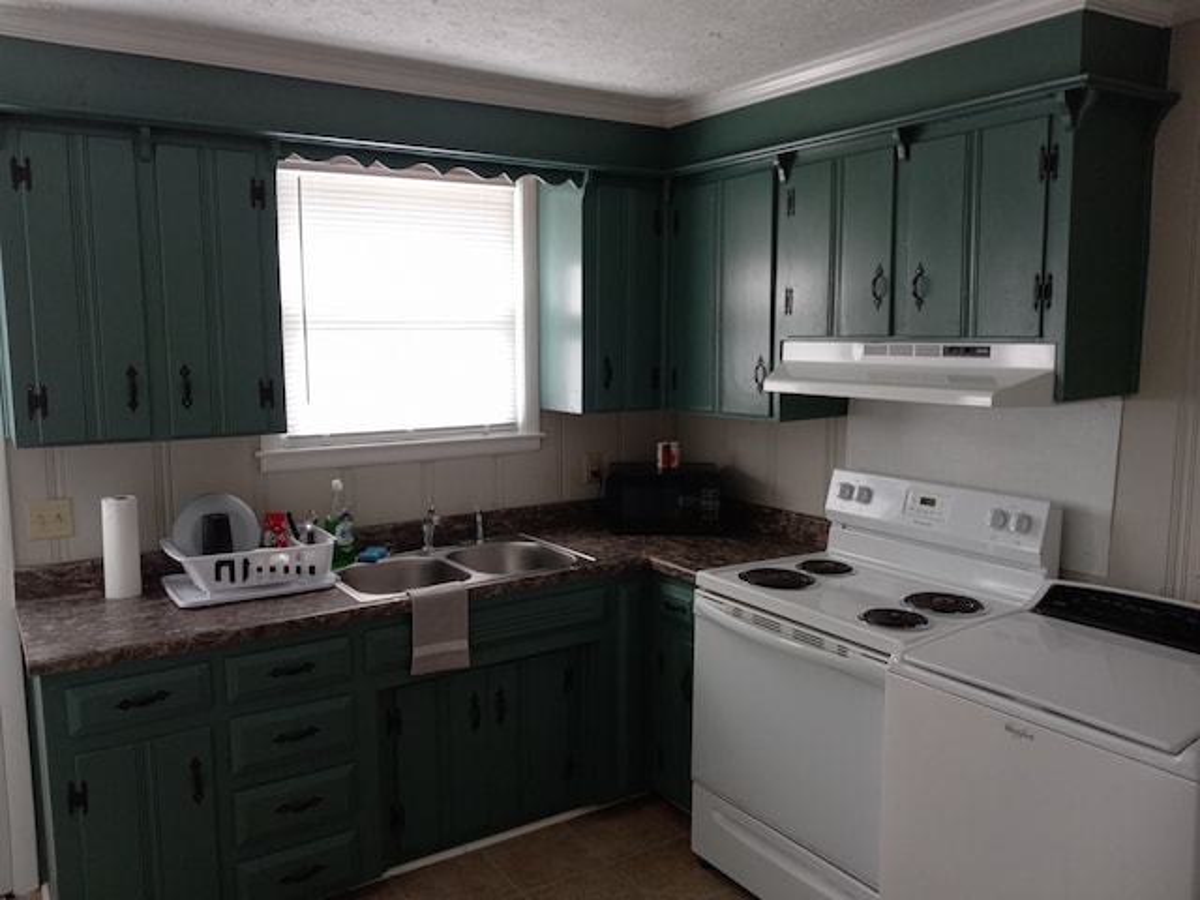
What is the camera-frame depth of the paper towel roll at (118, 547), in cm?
266.4
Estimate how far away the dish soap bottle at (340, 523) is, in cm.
308.8
